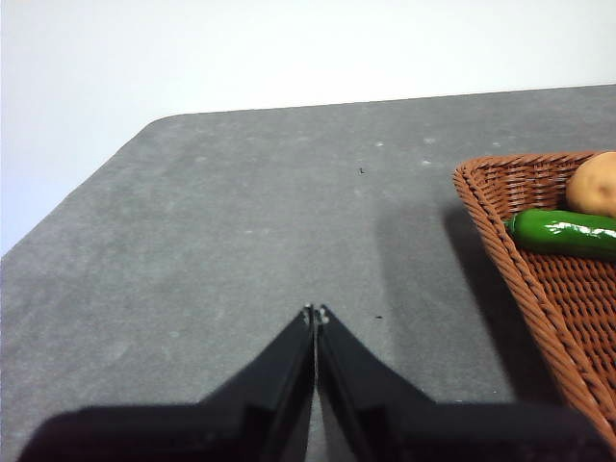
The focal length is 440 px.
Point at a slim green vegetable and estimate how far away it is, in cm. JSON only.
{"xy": [542, 231], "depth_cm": 31.7}
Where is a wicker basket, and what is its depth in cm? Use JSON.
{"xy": [565, 294], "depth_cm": 29.3}
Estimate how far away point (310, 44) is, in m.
0.686
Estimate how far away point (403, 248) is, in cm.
36.8
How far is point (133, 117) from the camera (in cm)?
74.6
